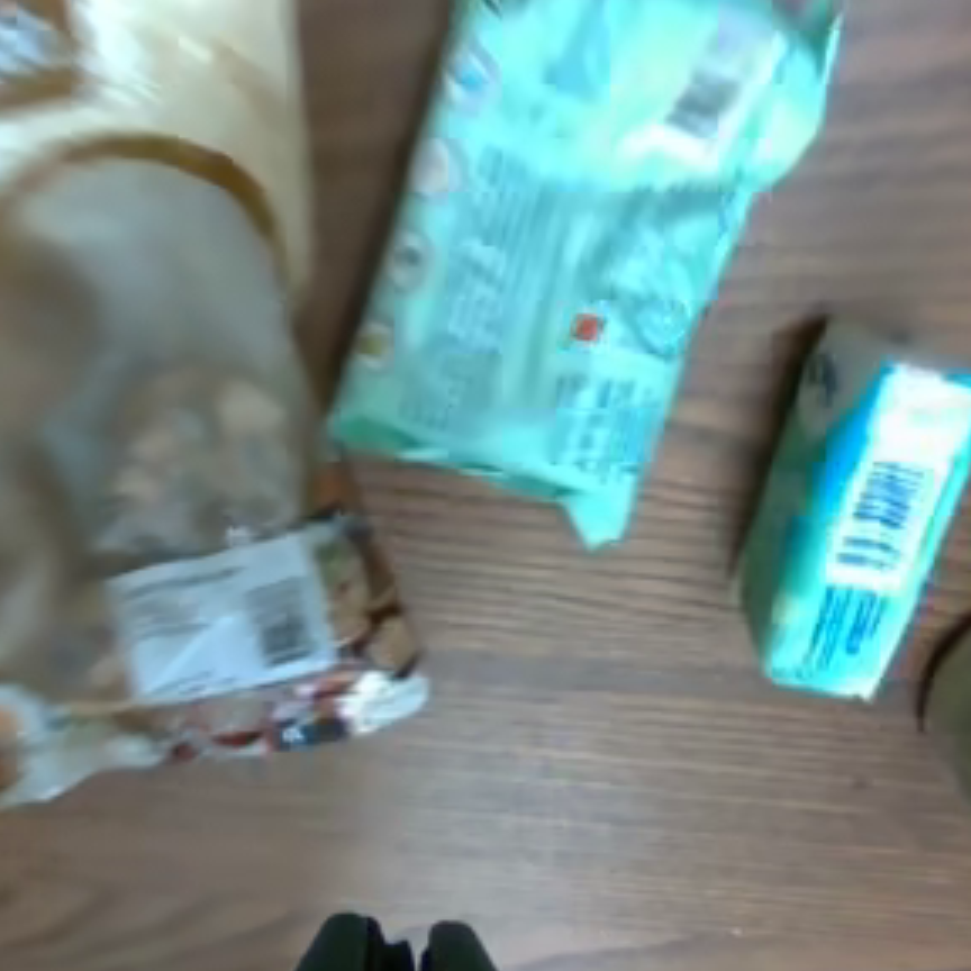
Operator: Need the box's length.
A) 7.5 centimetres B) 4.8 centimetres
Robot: A
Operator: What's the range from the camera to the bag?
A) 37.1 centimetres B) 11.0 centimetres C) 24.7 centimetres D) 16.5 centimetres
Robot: C
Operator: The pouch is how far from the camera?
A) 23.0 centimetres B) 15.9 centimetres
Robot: A
